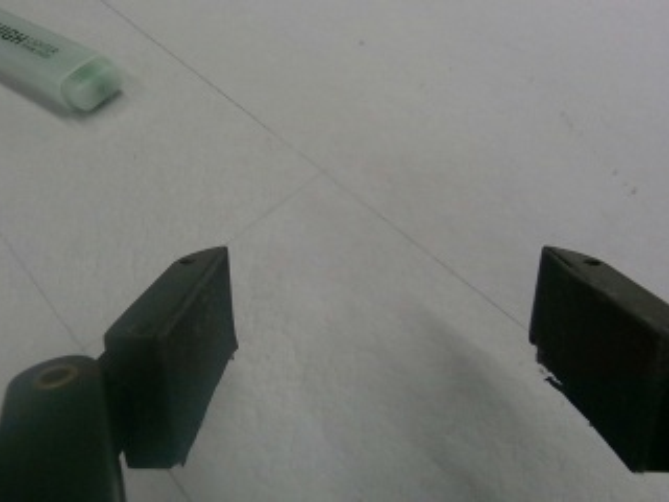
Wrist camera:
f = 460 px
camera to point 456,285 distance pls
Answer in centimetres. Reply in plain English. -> Point 456,285 sits 13.8 cm from the camera.
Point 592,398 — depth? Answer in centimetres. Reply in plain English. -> In this image, the depth of point 592,398 is roughly 8.0 cm.
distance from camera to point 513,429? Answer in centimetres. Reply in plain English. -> The scene depth at point 513,429 is 11.6 cm.
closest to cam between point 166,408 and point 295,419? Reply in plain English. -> Out of point 166,408 and point 295,419, closest to the camera is point 166,408.
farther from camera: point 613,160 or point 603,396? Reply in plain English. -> As for point 613,160 and point 603,396, the farther away is point 613,160.
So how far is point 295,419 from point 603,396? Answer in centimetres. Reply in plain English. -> Point 295,419 and point 603,396 are 7.2 cm apart.
